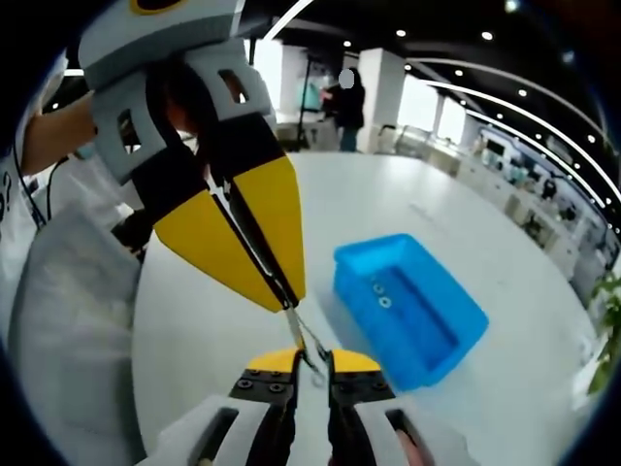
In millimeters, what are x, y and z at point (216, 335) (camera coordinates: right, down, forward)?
(-102, 93, 192)

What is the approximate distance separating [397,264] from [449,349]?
146 millimetres

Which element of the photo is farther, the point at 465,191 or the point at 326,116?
the point at 326,116

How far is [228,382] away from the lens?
15.6cm

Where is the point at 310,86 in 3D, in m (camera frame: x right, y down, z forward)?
(-0.009, -1.490, 1.474)

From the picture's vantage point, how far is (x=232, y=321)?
20.7cm

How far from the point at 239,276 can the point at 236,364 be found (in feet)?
0.506

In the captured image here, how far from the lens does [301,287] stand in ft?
0.260

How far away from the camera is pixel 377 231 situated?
0.367 meters

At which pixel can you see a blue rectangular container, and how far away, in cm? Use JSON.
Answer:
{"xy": [411, 306], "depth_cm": 24.0}

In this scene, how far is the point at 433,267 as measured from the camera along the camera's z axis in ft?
0.765

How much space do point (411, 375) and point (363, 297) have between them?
0.095 metres

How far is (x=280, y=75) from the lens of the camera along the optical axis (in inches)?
95.92

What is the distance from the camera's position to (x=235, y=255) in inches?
2.64

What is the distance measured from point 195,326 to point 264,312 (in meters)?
0.083

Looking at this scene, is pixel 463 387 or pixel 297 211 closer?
pixel 297 211

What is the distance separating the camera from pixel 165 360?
155 mm

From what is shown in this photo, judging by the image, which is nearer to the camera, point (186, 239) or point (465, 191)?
point (186, 239)
